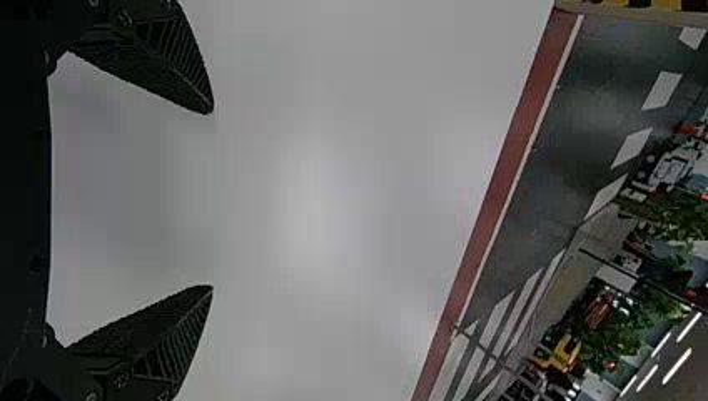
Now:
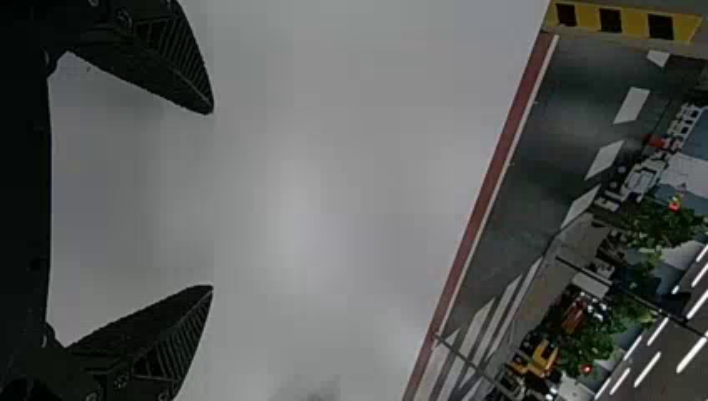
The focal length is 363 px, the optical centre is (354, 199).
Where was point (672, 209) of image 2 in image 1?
[705, 199]
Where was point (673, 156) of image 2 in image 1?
[706, 144]
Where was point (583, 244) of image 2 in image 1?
[609, 236]
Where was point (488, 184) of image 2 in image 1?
[508, 172]
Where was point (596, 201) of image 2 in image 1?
[623, 191]
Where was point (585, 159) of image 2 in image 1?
[610, 148]
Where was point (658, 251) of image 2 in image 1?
[690, 244]
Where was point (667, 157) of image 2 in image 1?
[700, 146]
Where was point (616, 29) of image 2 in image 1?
[645, 3]
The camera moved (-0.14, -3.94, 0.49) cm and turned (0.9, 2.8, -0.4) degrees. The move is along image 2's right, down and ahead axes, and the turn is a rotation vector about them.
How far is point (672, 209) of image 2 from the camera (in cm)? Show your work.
Match in image 1: (705, 199)
Lens distortion: small
Corrected for the turn = (705, 199) rotated by (-0.9, -2.8, 0.4) degrees = (672, 207)
Parallax in y = 207 − 209 = -2 px, too small to triangulate
Estimated depth ≈ 781.7 cm
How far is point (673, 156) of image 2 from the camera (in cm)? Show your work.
Match in image 1: (706, 144)
Lens distortion: small
Corrected for the turn = (706, 144) rotated by (-0.9, -2.8, 0.4) degrees = (673, 154)
Parallax in y = 154 − 156 = -2 px, too small to triangulate
Estimated depth ≈ 1019.5 cm
